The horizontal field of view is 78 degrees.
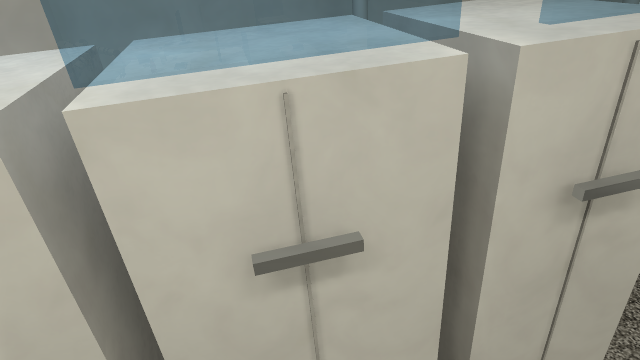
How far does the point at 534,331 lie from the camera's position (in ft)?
5.444

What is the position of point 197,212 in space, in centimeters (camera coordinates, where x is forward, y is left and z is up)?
(102.4, 31.6, -8.4)

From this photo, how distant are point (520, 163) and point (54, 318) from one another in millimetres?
1398

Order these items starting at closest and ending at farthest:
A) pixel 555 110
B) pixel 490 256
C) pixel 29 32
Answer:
1. pixel 555 110
2. pixel 490 256
3. pixel 29 32

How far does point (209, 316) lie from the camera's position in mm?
1195

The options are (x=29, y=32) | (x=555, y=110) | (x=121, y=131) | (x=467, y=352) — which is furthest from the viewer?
(x=29, y=32)

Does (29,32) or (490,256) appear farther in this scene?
(29,32)

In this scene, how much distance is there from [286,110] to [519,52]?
0.630m

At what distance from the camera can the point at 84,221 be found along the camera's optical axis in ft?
3.955

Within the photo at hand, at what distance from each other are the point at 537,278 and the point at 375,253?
0.710 meters

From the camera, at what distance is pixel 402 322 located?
56.12 inches

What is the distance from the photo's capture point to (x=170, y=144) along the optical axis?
3.038ft

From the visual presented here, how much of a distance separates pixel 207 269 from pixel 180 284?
0.286ft

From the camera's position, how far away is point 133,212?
982 millimetres

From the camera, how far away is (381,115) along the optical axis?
102.4 centimetres

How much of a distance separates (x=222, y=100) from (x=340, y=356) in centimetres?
101.3

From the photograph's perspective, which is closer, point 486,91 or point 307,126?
point 307,126

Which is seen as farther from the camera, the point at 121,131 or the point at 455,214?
the point at 455,214

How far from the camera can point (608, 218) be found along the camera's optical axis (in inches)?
56.54

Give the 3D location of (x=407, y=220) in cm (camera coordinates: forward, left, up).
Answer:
(120.9, -26.6, -12.3)

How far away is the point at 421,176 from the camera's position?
3.757ft

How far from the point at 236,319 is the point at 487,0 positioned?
70.06 inches

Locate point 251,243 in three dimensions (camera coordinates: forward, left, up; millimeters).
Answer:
(1109, 191, -177)
